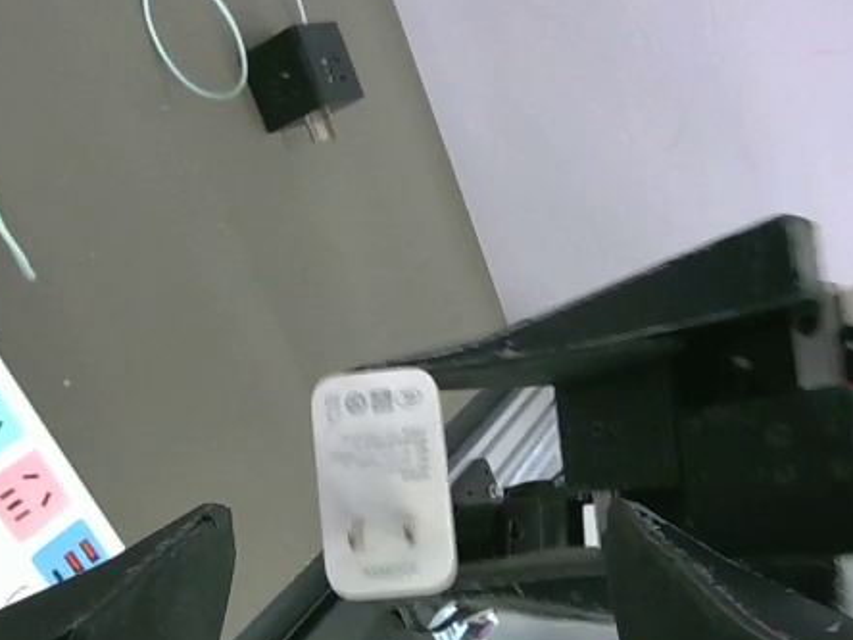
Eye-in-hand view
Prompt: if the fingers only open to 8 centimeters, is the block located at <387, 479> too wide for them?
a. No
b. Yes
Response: a.

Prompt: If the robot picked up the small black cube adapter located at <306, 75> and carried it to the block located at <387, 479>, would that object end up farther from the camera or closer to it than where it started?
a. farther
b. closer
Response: b.

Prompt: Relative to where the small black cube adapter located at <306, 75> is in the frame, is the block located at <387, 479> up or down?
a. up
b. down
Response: b.

